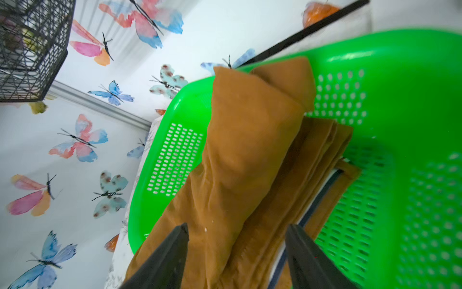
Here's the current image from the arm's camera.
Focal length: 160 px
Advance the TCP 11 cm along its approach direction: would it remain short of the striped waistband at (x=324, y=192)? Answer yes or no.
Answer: no
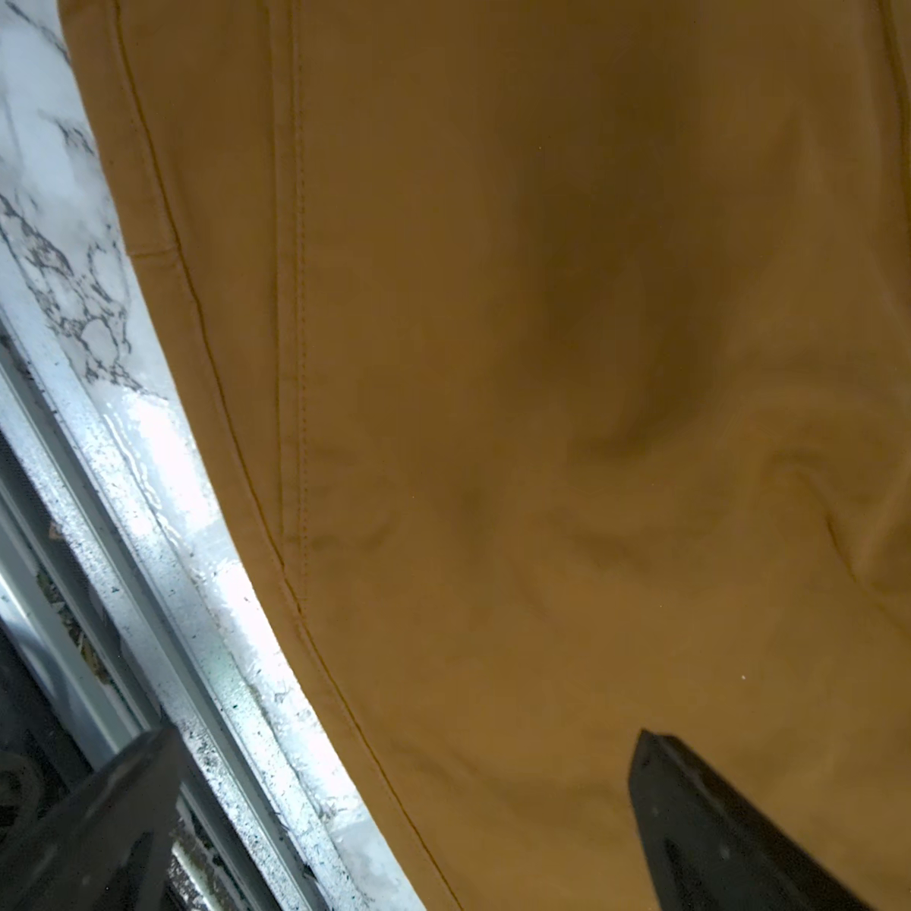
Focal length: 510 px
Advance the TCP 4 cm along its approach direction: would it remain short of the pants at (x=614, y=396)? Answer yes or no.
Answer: yes
